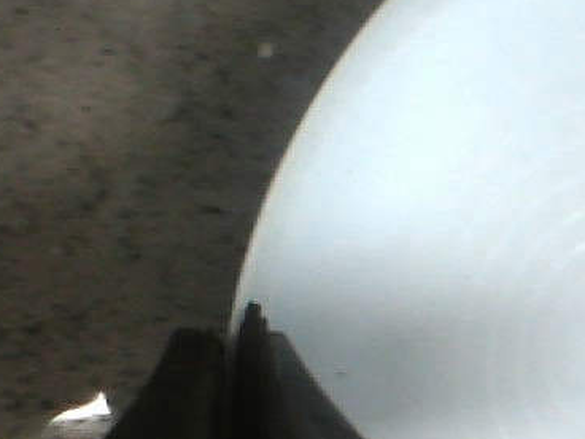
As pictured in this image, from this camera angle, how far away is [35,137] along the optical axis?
164 millimetres

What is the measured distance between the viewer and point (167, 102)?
175 millimetres

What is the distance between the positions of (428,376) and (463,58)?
6.2 cm

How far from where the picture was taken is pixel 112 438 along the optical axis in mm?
83

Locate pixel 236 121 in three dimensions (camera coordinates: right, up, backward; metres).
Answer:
(-0.013, 0.023, -0.181)

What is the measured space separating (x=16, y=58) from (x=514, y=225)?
0.11 meters

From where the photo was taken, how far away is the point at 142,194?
173mm

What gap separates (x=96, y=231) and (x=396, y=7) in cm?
7.9

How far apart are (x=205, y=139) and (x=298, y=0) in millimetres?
40

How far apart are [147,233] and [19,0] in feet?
0.19

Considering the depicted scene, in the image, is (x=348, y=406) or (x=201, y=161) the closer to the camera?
(x=348, y=406)

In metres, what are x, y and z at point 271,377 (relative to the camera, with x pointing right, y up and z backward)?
(-0.003, -0.020, -0.099)

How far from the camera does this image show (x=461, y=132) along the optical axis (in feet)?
0.51

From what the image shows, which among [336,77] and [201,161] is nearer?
[336,77]

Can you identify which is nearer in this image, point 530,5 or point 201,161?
point 530,5

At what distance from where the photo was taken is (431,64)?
15.0 cm

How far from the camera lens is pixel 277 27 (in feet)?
0.60

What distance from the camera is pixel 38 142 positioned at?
16.4 centimetres

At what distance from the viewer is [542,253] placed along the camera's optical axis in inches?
6.48

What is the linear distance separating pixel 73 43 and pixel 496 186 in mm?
94

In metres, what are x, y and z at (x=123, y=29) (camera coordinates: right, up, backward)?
(-0.038, 0.042, -0.170)
